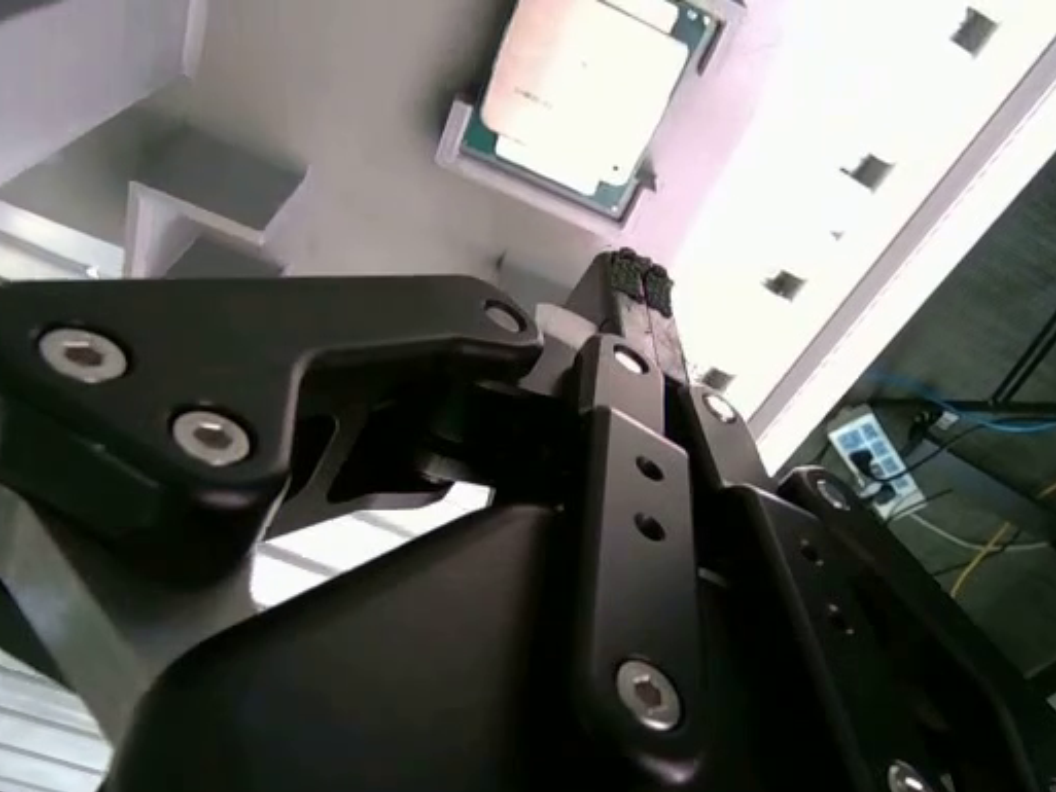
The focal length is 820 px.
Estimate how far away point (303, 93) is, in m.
0.218
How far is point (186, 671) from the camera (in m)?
0.062
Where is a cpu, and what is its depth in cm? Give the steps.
Location: (583, 87)
Edges: (500, 42), (664, 116)
Span in pixels = √((664 − 500)² + (116 − 42)²) = 180 px
Actual span ≈ 4.4 cm
Depth = focal length × actual span / span in pixels = 820 × 4.4 / 180 = 20.0 cm
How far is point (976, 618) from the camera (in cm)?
153.4
